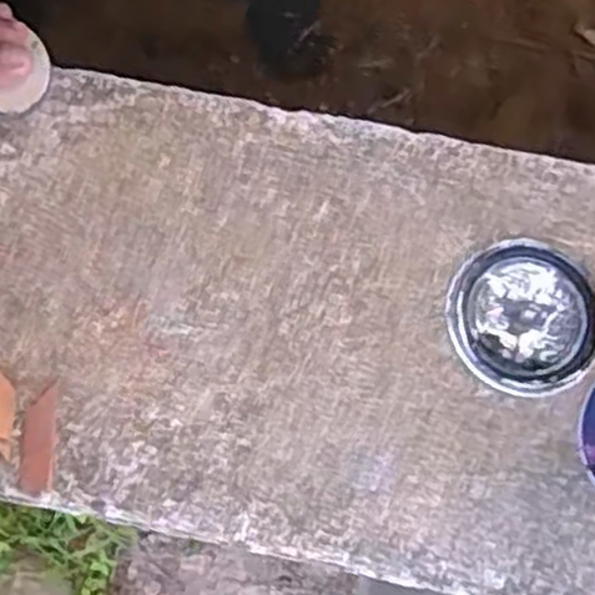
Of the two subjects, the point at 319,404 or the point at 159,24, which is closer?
the point at 319,404

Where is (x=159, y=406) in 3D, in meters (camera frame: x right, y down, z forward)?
(-0.091, 0.071, 0.589)

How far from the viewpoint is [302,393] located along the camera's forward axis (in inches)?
23.68

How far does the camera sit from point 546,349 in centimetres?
62.4

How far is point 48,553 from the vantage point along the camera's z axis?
3.598ft

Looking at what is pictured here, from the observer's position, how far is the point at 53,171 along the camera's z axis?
604mm

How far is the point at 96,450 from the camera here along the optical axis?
58.0cm

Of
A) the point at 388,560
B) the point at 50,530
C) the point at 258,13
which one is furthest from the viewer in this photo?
the point at 258,13

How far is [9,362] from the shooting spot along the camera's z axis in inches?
22.95

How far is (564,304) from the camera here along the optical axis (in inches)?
24.90

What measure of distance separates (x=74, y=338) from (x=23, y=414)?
5.9 cm

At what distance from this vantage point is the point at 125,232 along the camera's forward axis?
604mm

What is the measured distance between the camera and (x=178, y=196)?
61.2 cm

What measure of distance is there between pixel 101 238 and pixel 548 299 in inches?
11.99

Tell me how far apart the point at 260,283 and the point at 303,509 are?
149mm

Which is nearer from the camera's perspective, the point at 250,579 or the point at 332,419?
the point at 332,419

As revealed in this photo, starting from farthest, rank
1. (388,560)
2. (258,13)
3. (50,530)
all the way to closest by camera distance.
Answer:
(258,13)
(50,530)
(388,560)

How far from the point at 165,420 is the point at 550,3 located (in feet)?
3.72

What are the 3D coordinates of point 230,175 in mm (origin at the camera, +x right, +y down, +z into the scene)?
(-47, -85, 619)

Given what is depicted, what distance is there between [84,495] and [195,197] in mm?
210

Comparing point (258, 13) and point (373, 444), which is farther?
point (258, 13)

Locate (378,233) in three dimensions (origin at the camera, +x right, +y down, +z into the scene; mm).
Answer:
(54, -44, 626)

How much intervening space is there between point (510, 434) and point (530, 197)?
0.16 meters
